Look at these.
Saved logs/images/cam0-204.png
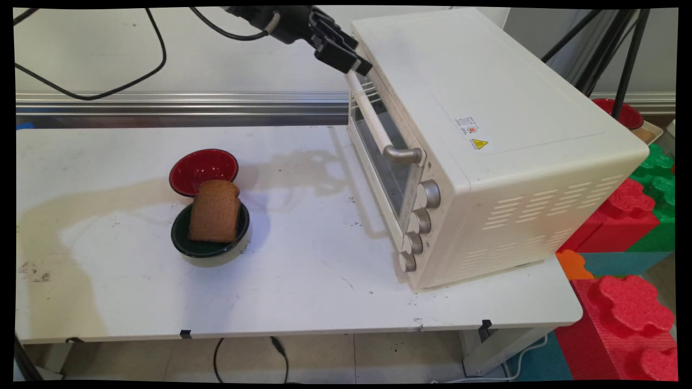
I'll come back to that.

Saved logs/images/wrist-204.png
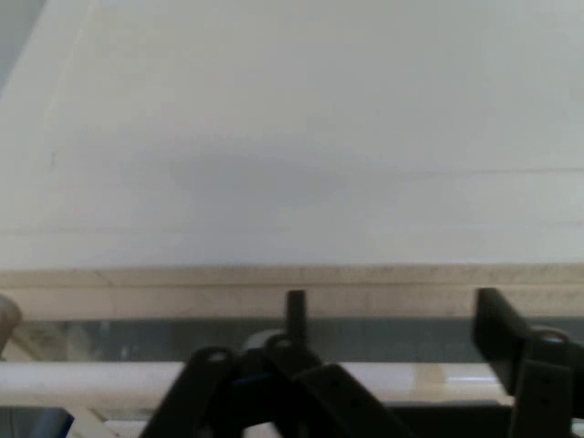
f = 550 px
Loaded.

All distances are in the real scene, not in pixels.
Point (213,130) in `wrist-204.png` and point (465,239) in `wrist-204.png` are 139 millimetres apart.
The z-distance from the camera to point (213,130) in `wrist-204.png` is 290 millimetres.
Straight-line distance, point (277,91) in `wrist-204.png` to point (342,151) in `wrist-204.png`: 60 millimetres.
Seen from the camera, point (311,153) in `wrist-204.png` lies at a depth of 273 millimetres.
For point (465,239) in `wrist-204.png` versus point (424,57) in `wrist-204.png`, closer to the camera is point (465,239) in `wrist-204.png`.
